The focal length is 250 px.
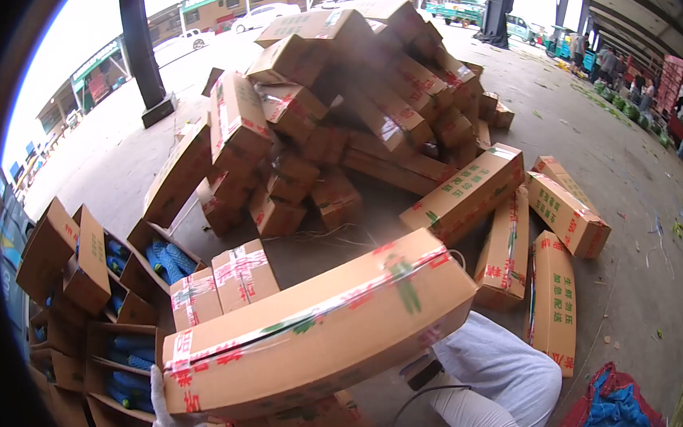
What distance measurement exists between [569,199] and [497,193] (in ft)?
0.991

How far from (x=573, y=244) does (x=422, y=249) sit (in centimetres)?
65.6

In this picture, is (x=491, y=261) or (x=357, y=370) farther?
(x=491, y=261)

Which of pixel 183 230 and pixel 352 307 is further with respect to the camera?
pixel 183 230

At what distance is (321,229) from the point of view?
3.007 feet

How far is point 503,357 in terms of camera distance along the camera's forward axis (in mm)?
381

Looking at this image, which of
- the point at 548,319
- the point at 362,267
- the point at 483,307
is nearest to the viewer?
the point at 362,267

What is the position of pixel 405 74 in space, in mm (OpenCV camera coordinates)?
(218, -514, 779)

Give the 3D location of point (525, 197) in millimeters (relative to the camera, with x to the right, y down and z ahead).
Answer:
(733, -72, 786)

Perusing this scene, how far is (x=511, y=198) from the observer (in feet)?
2.565

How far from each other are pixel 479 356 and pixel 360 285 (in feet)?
1.210

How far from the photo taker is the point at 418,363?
359mm

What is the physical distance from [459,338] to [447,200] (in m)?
0.431

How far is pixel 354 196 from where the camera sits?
876 mm

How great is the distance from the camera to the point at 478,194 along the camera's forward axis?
71.4 cm

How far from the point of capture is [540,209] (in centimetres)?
76.0

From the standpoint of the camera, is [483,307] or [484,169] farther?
[484,169]

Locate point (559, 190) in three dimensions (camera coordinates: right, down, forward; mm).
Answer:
(837, -100, 673)

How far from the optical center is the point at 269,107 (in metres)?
0.777

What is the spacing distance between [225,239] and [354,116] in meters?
0.740

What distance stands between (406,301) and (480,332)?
1.151 ft

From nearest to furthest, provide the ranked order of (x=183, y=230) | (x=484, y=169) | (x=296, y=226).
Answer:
(x=484, y=169)
(x=296, y=226)
(x=183, y=230)

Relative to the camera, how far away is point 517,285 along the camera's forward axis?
0.574m
